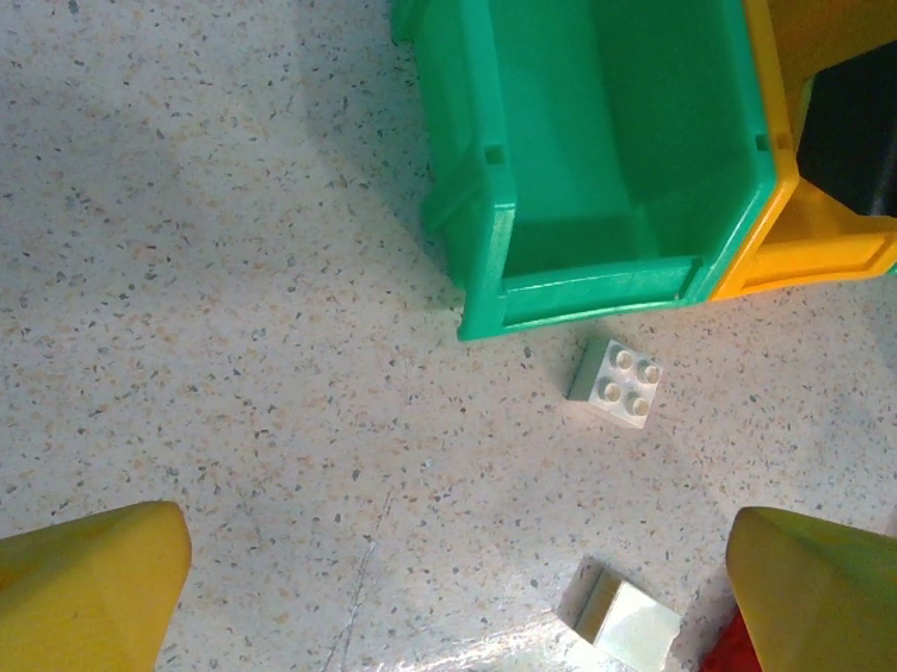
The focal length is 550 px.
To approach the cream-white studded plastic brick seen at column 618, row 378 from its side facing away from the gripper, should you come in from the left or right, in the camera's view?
right

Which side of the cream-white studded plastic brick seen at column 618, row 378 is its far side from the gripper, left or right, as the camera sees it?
right

